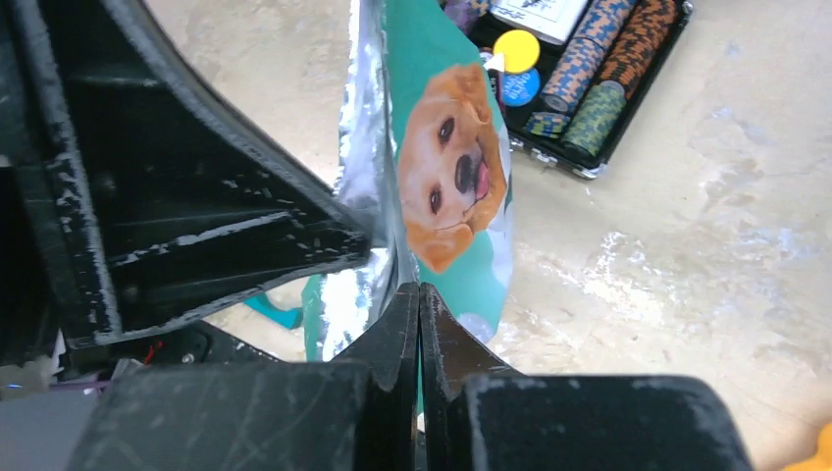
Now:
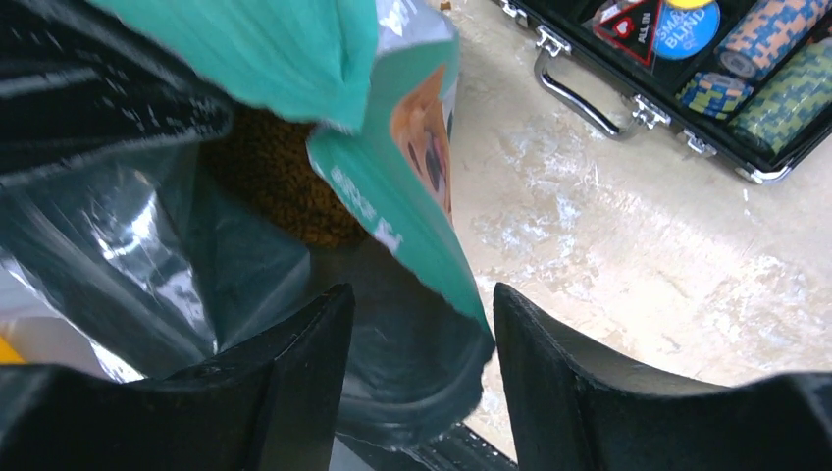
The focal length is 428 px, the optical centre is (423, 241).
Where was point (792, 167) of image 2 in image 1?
[605, 163]
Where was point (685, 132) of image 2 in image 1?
[534, 150]
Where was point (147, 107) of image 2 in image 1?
moved
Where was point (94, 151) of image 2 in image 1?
moved
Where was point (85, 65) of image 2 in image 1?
moved
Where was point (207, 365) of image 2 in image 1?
on the gripper
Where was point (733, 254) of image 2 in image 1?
[591, 235]
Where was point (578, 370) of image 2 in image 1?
on the gripper
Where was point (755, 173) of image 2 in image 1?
[584, 170]
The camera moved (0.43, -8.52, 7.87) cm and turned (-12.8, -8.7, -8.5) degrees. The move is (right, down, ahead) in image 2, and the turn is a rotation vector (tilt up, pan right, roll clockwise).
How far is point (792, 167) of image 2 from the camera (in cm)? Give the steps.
Same point in image 1: (605, 163)
Lens distortion: small
Without the rotation = (605, 163) rotated by (12.8, 8.7, 8.5) degrees = (722, 85)
Shift in y = 85 - 167 = -82 px
Pixels from centre = 85 - 241 = -156 px
Depth = (focal length * move down - pixels from centre * move ahead) / shift = (428 * (-8.52) - (-156) * 7.87) / (-82) = (-3646.56 - (-1227.72)) / (-82) = -2418.84 / (-82) = 29.5 cm
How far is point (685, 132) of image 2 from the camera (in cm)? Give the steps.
Same point in image 1: (534, 150)
Lens distortion: small
Without the rotation = (534, 150) rotated by (12.8, 8.7, 8.5) degrees = (640, 60)
Shift in y = 60 - 132 = -72 px
Pixels from centre = 60 - 241 = -181 px
Depth = (focal length * move down - pixels from centre * move ahead) / shift = (428 * (-8.52) - (-181) * 7.87) / (-72) = (-3646.56 - (-1424.47)) / (-72) = -2222.09 / (-72) = 30.9 cm
